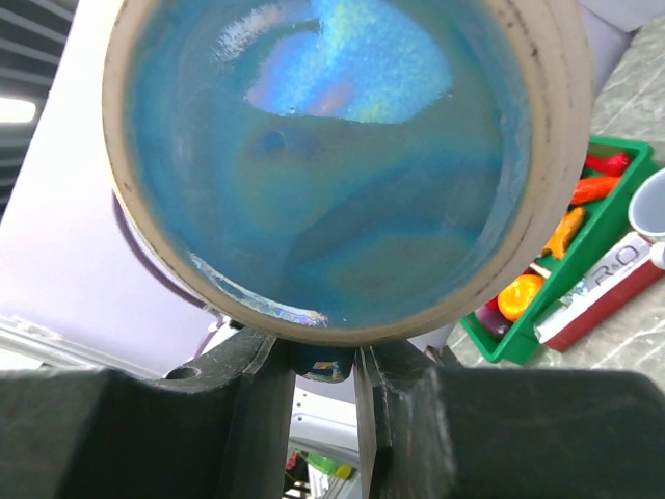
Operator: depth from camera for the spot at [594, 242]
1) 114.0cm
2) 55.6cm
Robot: 2) 55.6cm
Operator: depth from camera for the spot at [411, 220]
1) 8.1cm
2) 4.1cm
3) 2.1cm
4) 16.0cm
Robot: 1) 8.1cm
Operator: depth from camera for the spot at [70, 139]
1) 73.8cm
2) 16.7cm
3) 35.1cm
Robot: 1) 73.8cm
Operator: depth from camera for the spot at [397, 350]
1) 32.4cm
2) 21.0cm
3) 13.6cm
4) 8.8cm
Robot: 4) 8.8cm
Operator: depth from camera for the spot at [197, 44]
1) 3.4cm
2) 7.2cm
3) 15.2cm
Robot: 2) 7.2cm
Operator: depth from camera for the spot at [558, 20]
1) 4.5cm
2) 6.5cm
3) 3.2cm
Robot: 2) 6.5cm
